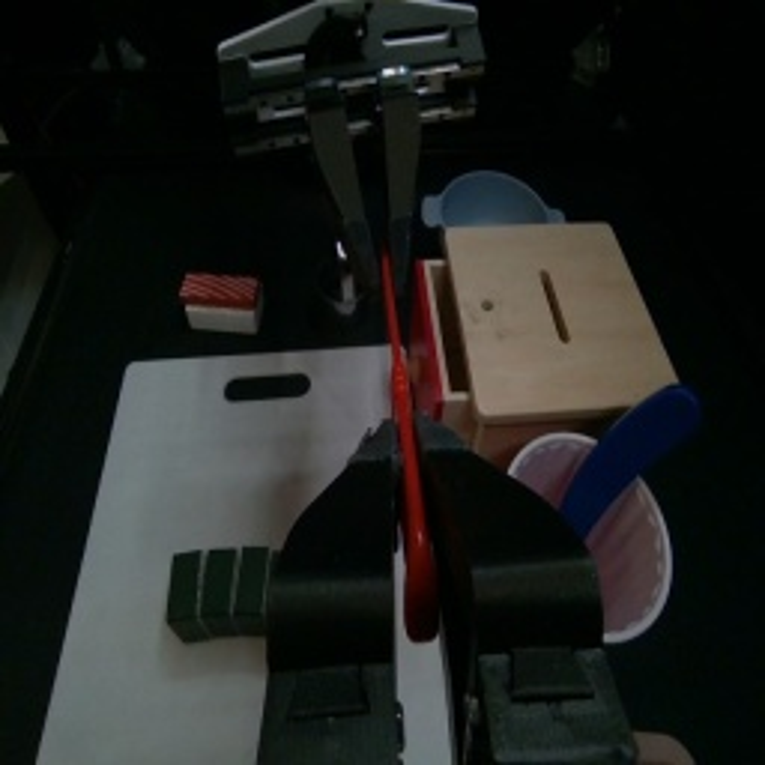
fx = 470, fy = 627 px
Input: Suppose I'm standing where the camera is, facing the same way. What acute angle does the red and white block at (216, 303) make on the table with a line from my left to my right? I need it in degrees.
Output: 2
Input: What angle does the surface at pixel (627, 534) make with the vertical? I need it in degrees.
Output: 13
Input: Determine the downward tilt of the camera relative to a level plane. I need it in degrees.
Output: 52
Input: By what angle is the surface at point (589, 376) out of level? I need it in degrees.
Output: 2
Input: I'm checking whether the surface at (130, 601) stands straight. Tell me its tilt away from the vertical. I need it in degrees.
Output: 89
